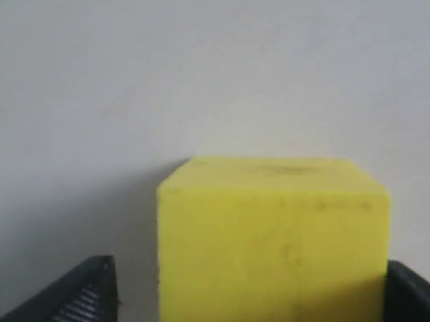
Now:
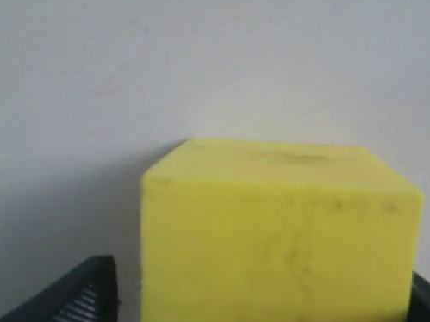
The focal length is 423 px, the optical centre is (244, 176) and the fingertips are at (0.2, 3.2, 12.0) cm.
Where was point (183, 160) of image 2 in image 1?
[186, 173]
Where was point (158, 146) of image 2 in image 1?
[162, 164]
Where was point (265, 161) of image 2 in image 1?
[262, 173]
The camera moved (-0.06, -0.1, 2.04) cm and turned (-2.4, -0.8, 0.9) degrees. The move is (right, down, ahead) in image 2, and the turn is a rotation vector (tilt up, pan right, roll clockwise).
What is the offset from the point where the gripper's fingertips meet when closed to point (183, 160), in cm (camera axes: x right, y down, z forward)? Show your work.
Match in image 1: (186, 173)
Lens distortion: small
With the camera's turn undone = (186, 173) rotated by (2.4, 0.8, -0.9) degrees = (192, 156)
Parallax in x = 192 - 183 = 9 px, too small to triangulate
Depth ≈ 10.2 cm
Right of the camera = (x - centre x) * depth / focal length = (183 - 244) * 10.2 / 423 = -1.5 cm
Down from the camera = (y - centre y) * depth / focal length = (160 - 176) * 10.2 / 423 = -0.4 cm
From the fingertips = (right, down, depth) - fingertips = (-1.5, -0.4, 10.2) - (0.2, 3.2, 12.0) = (-1.7, -3.6, -1.8) cm
Between the fingers? no
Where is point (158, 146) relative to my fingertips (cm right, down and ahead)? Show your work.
Match in image 1: (162, 164)
Lens distortion: small, but the point shifts too little to triangulate reliably
Depth ≈ 14.5 cm
Right of the camera = (x - centre x) * depth / focal length = (158 - 244) * 14.5 / 423 = -2.9 cm
Down from the camera = (y - centre y) * depth / focal length = (146 - 176) * 14.5 / 423 = -1.0 cm
From the fingertips = (right, down, depth) - fingertips = (-2.9, -1.0, 14.5) - (0.2, 3.2, 12.0) = (-3.1, -4.2, 2.5) cm
Between the fingers? no
